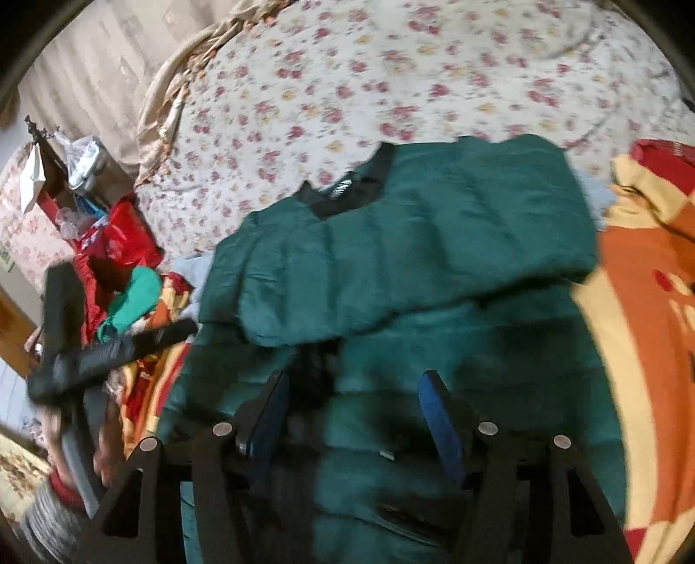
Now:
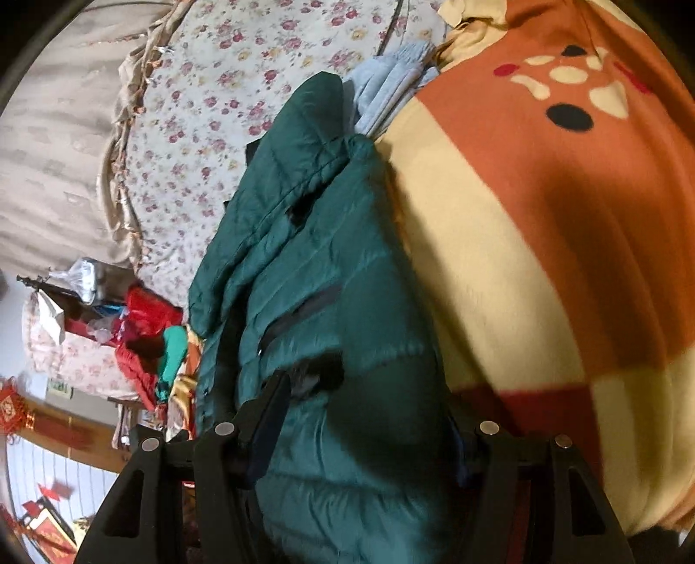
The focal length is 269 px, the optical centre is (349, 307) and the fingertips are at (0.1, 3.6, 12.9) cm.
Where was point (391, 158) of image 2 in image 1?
[585, 306]
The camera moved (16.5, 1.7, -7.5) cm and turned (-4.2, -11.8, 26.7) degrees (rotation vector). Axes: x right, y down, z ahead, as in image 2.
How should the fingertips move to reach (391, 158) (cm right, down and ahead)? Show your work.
Same point in image 1: (585, 306)
Lens distortion: too large to triangulate
Depth ≈ 20.3 cm
Right of the camera ≈ 3.6 cm
Down from the camera ≈ -12.8 cm
Offset = (right, down, depth) - fingertips = (3.6, -12.8, 20.3) - (0.1, 3.6, 12.9) = (3.5, -16.4, 7.4) cm
If I closed now, would that point be between the fingertips? no
